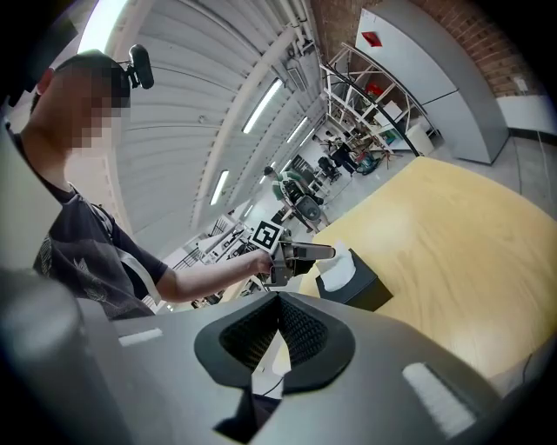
Checking the point at x=179, y=175 against the point at x=240, y=214, the one with less depth is the point at x=179, y=175.
The depth gap between the point at x=202, y=124 and the farther point at x=204, y=166 is 0.9 m.
Taking depth into account, the point at x=202, y=124 and the point at x=214, y=188 are 1.9 m apart.
From where the picture was taken, the point at x=269, y=145 is about 4.4 m away.
The z-distance from the camera to the point at x=214, y=188 is 3.4 m.
